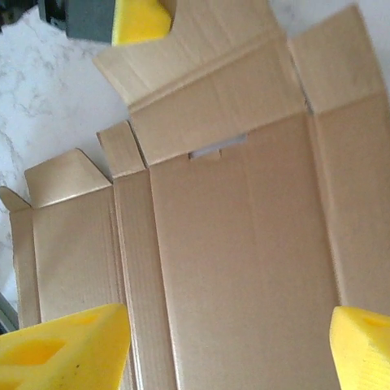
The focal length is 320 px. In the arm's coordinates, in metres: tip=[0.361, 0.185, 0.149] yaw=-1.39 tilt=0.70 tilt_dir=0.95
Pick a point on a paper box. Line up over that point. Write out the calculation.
Paper box: pixel (243, 243)
Where the gripper would land: (335, 261)
Error right in the picture: about -0.069 m
Error up in the picture: about 0.008 m
Picture right, in the arm's axes = (cos(yaw), sin(yaw)) = (cos(-1.39), sin(-1.39)) = (0.180, -0.984)
Picture up, in the arm's axes = (-sin(yaw), cos(yaw)) = (0.984, 0.180)
Move = error right * picture right + error up * picture up = -0.069 * (0.180, -0.984) + 0.008 * (0.984, 0.180) = (-0.005, 0.069) m
Goal = tip + move = (0.361, 0.185) + (-0.005, 0.069) = (0.356, 0.254) m
Length of the move = sqrt((-0.005)^2 + 0.069^2) = 0.069 m
Lined up already (within 0.02 m)? 0.069 >= 0.02, so no
